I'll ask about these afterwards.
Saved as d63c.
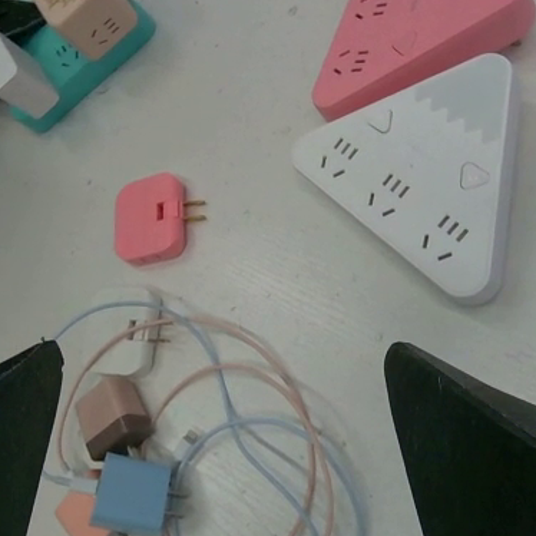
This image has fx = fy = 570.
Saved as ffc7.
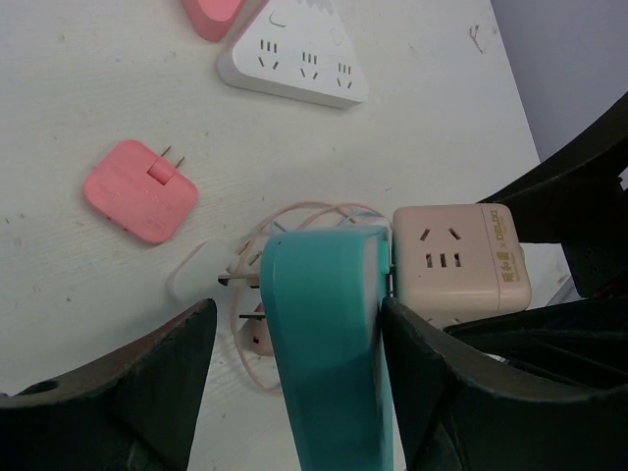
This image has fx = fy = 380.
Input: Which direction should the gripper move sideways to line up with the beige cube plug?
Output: right
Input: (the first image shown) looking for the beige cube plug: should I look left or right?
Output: left
